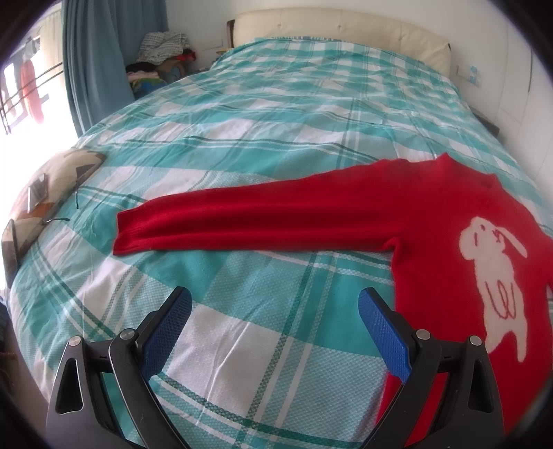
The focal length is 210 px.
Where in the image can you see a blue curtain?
(93, 62)

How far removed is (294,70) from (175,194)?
3.278 ft

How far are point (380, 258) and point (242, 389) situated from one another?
17.6 centimetres

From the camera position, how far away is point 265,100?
1.644ft

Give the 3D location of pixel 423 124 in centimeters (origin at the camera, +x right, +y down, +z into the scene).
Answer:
(40.8, -28.8, 42.2)

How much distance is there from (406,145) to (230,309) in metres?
0.385

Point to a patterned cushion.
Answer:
[52,187]

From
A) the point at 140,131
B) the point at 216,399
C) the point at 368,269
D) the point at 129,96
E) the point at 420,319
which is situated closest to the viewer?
the point at 216,399

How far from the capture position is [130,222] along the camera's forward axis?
24.0cm

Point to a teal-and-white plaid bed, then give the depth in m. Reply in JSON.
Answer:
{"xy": [270, 114], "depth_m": 0.411}

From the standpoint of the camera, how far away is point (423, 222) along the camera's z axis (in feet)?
0.679

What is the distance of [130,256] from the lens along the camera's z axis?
8.27 inches

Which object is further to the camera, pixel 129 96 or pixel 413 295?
pixel 129 96

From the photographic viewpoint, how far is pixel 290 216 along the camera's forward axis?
0.226 meters

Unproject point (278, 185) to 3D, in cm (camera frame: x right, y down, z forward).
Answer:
(0.5, -5.4, 25.4)

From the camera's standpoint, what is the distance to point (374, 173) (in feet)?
0.831

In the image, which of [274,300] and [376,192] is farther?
[376,192]

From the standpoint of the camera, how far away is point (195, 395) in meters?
0.119

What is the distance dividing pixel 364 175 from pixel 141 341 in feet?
0.908

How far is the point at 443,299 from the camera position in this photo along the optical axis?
14.8cm

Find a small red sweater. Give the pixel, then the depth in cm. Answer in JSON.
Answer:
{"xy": [432, 221], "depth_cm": 20.7}
